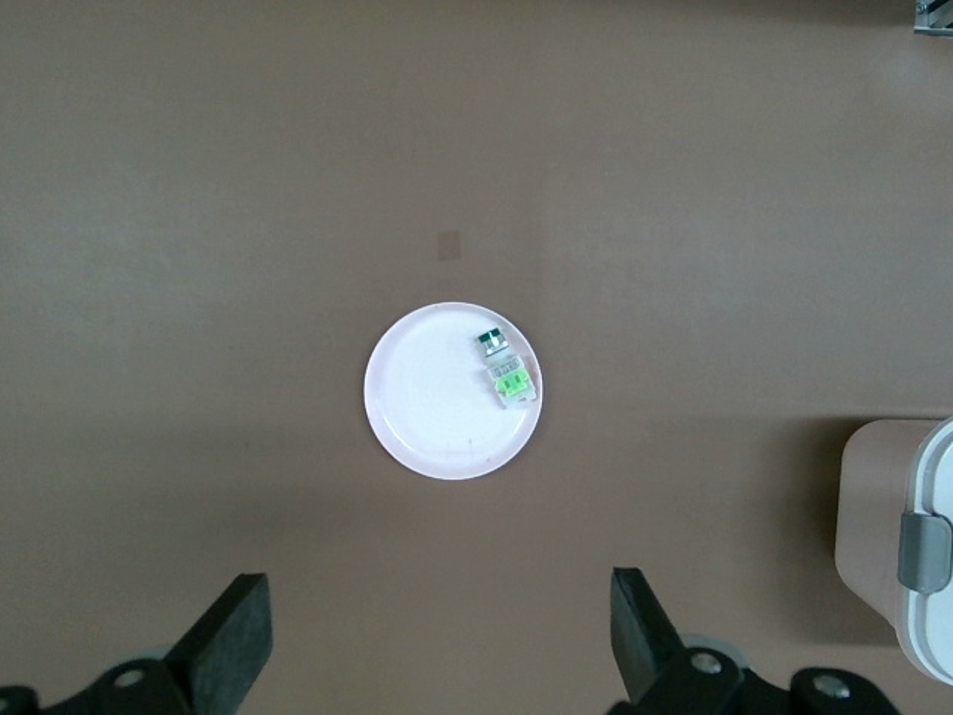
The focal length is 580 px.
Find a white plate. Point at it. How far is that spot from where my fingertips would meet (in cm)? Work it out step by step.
Where the fingertips would meet: at (444, 582), depth ≈ 16.4 cm
White plate: at (438, 416), depth ≈ 61.3 cm
Forward = object depth − fingertip depth = 61.3 − 16.4 = 44.9 cm
Right of the fingertips ≈ -3.5 cm
Down from the fingertips ≈ -0.7 cm
Distance = √(forward² + right² + down²) = √(44.9² + (-3.5)² + (-0.7)²) = 45.0 cm
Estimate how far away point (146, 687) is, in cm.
10.0
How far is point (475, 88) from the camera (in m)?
0.592
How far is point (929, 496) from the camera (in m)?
0.480
